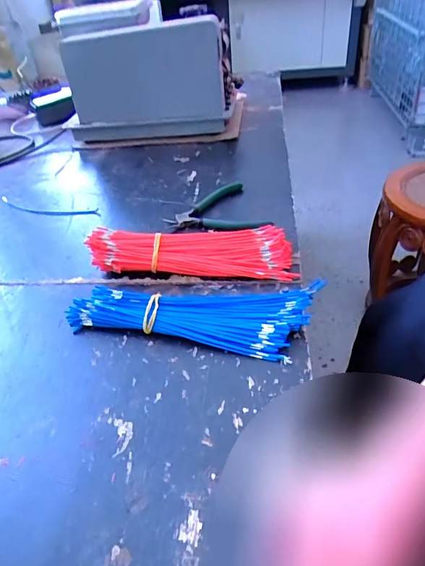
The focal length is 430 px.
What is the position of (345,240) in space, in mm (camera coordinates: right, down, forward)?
(465, -151, 1493)

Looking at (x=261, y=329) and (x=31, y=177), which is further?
(x=31, y=177)

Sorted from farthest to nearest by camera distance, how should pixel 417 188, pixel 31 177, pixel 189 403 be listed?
pixel 417 188 → pixel 31 177 → pixel 189 403

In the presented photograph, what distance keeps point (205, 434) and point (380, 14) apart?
238.6cm

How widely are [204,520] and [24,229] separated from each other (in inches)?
20.39

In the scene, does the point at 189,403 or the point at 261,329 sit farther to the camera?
the point at 261,329

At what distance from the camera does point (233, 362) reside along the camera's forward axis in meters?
0.415

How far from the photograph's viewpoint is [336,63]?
2.559 m

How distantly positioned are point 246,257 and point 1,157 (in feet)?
2.119

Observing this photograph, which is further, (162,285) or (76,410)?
(162,285)

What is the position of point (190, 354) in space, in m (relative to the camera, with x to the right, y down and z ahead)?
(-0.022, 0.071, 0.428)

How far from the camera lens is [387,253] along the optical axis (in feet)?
3.315

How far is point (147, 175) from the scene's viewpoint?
0.764 metres

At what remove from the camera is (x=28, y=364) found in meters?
0.443

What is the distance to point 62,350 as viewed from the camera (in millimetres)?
451

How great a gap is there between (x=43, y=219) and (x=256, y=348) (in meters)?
0.433

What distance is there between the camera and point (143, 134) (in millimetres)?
874

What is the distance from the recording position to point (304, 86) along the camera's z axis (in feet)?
7.355

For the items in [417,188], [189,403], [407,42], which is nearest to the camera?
[189,403]

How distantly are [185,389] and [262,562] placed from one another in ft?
0.556

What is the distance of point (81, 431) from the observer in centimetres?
37.3

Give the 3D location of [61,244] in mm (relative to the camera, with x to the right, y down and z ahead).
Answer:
(-217, -56, 615)

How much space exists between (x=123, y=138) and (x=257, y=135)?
0.276 meters
